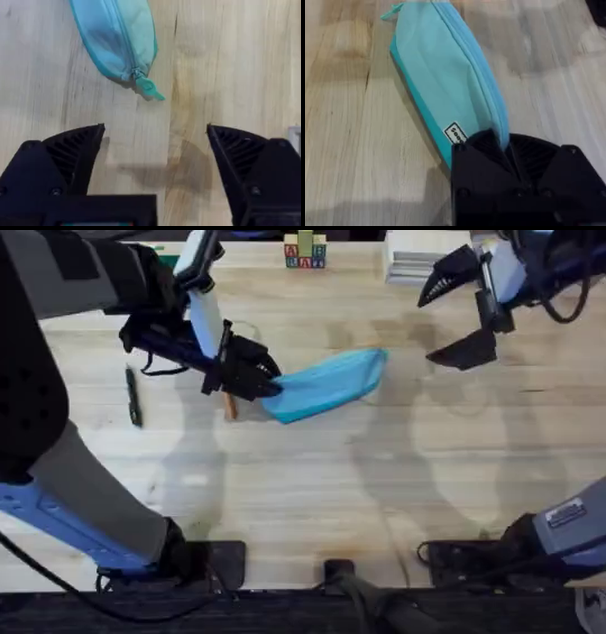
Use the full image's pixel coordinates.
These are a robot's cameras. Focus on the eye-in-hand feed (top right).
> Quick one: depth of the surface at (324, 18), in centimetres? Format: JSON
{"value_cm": 30.9}
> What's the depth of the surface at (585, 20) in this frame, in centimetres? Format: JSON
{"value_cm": 42.1}
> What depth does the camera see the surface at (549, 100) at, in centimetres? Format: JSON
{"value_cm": 32.4}
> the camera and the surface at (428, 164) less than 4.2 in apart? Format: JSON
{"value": false}
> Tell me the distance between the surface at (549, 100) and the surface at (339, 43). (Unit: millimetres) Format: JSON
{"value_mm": 295}
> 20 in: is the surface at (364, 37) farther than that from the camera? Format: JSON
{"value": false}
